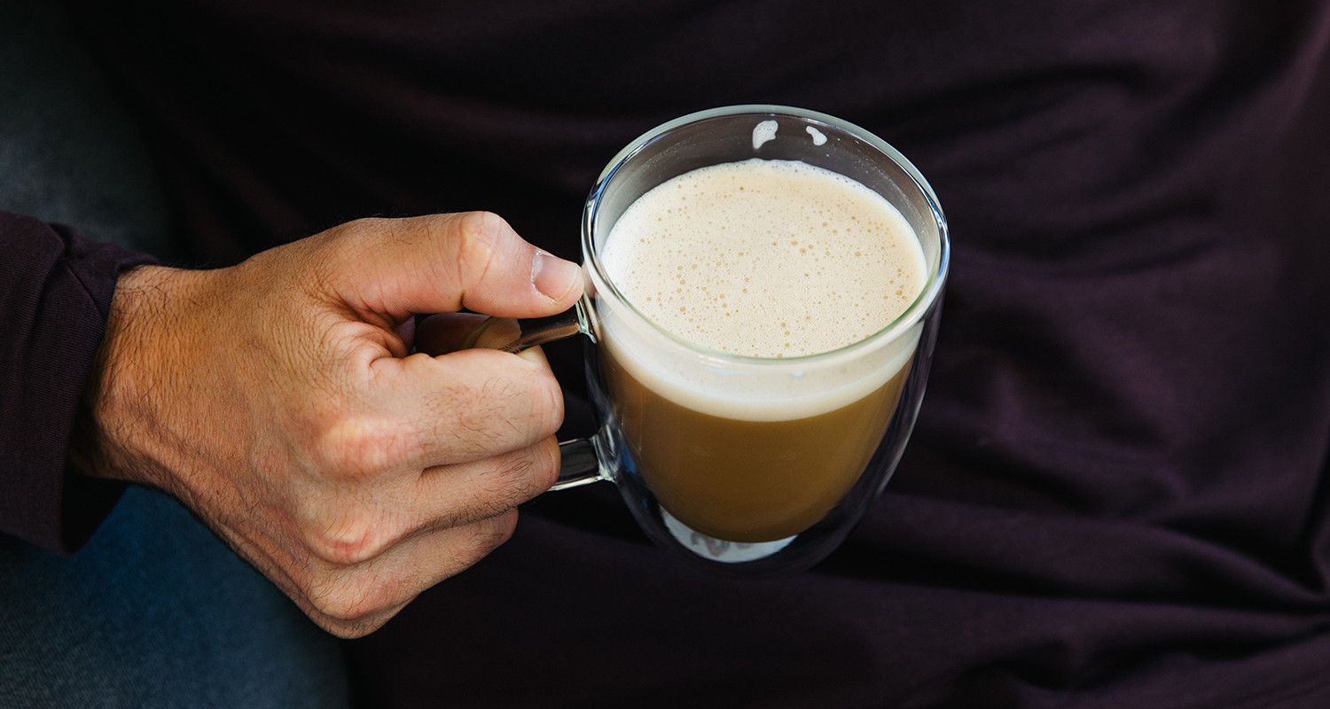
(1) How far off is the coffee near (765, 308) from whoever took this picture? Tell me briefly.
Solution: Roughly 29.9 cm from the viewpoint.
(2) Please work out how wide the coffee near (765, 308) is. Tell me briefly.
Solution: About 7.3 cm, judging by the image.
